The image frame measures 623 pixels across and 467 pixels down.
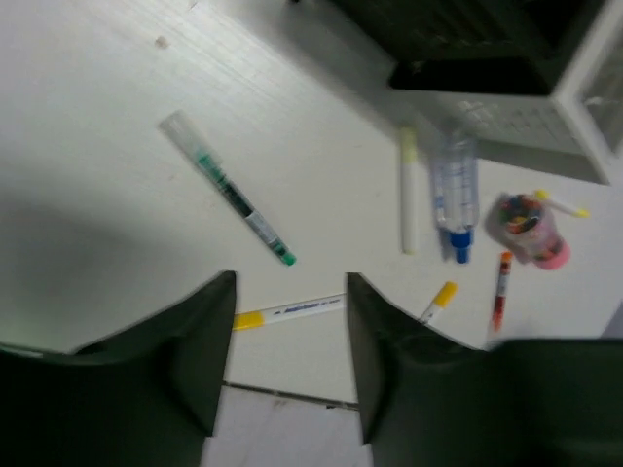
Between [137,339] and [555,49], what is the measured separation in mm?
223

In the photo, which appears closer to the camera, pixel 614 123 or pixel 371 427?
pixel 371 427

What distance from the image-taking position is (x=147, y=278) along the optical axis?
26.3cm

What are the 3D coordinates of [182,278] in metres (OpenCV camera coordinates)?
(-0.088, 0.030, 0.275)

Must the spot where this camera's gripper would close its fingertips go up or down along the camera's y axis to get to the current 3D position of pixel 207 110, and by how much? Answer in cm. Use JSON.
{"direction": "up", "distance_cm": 9.8}

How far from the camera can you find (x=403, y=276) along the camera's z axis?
0.385m

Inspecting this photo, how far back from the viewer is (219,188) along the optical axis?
26.5 cm

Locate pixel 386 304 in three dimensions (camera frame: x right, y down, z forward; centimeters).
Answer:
(2.3, 1.9, 10.7)

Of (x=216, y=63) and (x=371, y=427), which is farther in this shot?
(x=216, y=63)

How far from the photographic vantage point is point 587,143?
0.743 ft

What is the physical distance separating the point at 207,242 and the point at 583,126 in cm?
24.7

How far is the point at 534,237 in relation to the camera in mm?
396

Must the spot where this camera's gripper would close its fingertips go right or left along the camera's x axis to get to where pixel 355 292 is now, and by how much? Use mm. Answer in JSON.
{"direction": "right", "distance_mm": 23}

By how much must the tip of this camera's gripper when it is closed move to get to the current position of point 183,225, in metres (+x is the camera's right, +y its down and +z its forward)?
(-0.078, -0.025, 0.113)

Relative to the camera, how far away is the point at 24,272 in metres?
0.227

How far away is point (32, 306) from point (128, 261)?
6.1 centimetres

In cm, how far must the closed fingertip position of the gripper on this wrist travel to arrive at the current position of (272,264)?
15.9

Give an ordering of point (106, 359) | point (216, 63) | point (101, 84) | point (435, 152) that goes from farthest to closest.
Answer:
point (435, 152), point (216, 63), point (101, 84), point (106, 359)

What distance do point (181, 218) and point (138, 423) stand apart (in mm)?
205

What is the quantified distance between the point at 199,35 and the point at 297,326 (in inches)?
9.36

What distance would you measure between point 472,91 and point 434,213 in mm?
154

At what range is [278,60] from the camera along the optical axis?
25.4 centimetres

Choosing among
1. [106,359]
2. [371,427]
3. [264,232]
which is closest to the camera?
[106,359]

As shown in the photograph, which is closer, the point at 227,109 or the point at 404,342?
the point at 404,342

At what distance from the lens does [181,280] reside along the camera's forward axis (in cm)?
27.5

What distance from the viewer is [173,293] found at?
276 mm

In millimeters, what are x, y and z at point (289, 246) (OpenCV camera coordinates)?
(-12, 8, 309)
